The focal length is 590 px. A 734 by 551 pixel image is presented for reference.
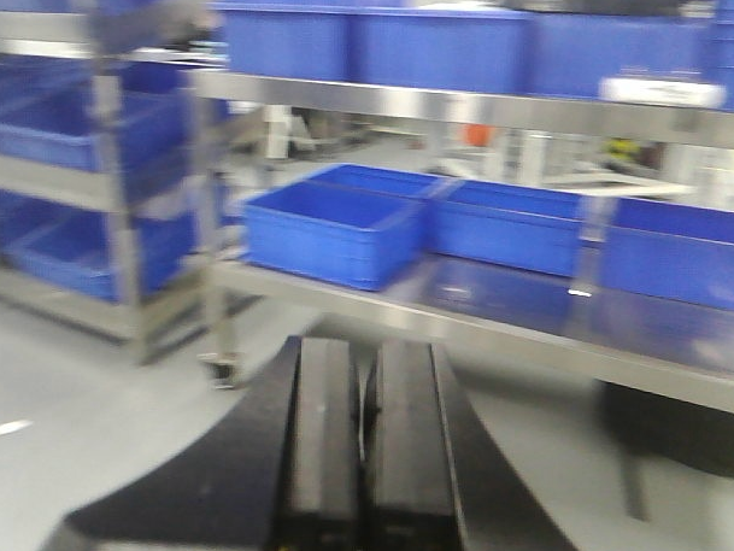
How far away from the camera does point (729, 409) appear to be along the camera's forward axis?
1.12 m

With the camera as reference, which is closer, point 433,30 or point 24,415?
point 433,30

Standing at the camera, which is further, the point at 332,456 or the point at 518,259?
the point at 518,259

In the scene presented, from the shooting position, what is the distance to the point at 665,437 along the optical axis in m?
1.59

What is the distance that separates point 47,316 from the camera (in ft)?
6.65

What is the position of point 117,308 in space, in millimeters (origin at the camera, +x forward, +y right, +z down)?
(1814, -768, 100)

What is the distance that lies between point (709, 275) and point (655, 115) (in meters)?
0.58

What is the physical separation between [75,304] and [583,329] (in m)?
1.53

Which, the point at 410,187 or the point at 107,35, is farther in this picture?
the point at 410,187

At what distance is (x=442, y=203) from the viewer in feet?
5.31

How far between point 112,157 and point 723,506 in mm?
1667

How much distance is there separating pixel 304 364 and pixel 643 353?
50.79 inches

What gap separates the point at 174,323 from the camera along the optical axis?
202.2 centimetres

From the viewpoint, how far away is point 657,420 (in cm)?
162.4

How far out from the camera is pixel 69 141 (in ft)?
5.18

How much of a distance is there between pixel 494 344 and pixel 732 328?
0.55 metres

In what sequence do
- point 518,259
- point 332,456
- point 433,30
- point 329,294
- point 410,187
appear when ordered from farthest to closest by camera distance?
point 410,187 → point 518,259 → point 329,294 → point 433,30 → point 332,456

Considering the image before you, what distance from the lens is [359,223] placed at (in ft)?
5.67

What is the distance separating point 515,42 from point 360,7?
31.4 centimetres

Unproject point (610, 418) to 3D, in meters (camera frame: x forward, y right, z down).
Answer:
(1.679, 0.667, 0.392)

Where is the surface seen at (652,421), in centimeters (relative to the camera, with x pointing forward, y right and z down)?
(163.1, 75.7, 38.6)

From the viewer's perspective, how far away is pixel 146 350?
180.2cm

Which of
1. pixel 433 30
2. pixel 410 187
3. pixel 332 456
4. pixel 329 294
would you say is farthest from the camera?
pixel 410 187
